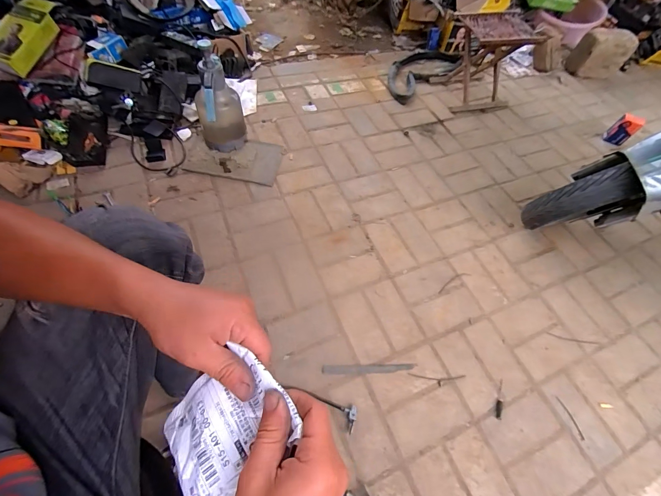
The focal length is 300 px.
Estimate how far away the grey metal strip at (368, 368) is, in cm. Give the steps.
Opposite edges: (321, 370), (414, 367)
Actual size ≈ 22.5 cm
Size in the image = √((414 − 321)² + (370 − 367)²) = 93 px
Depth = focal length × actual size / size in the image = 300 × 22.5 / 93 = 72.6 cm
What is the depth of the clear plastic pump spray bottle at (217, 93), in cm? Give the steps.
Opposite edges: (202, 39), (230, 152)
Actual size ≈ 37.2 cm
Size in the image = √((230 − 202)² + (152 − 39)²) = 116 px
Depth = focal length × actual size / size in the image = 300 × 37.2 / 116 = 96.2 cm
